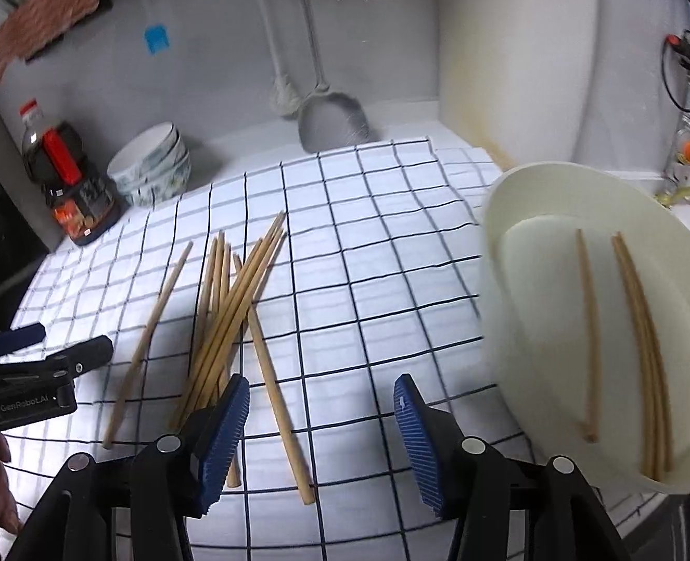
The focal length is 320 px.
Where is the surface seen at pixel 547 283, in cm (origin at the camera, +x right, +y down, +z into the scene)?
(16.6, -0.2, 22.4)

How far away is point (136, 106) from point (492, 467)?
1.851 ft

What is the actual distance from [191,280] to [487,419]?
0.959 feet

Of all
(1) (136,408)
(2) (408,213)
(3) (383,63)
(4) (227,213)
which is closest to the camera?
(1) (136,408)

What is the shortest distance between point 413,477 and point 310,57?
506mm

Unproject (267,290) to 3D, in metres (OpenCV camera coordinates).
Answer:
(-0.069, 0.008, 0.279)

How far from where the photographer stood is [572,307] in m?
0.207

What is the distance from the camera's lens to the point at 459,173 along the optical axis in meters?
0.360

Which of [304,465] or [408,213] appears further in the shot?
[408,213]

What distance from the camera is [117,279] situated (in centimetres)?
31.6

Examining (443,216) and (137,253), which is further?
(137,253)

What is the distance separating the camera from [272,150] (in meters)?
0.473

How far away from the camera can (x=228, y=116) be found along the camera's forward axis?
42.9 centimetres

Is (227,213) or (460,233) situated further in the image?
(227,213)

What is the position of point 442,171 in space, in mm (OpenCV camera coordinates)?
(119, -134, 363)

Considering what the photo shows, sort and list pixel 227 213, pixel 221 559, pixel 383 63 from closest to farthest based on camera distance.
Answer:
pixel 221 559 → pixel 227 213 → pixel 383 63

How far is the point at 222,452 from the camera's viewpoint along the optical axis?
76 millimetres

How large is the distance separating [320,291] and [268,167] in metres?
0.204

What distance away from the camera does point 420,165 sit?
0.369 meters

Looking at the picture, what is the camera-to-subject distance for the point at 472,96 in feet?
1.232

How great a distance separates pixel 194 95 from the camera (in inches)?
15.24

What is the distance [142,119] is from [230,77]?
154 millimetres
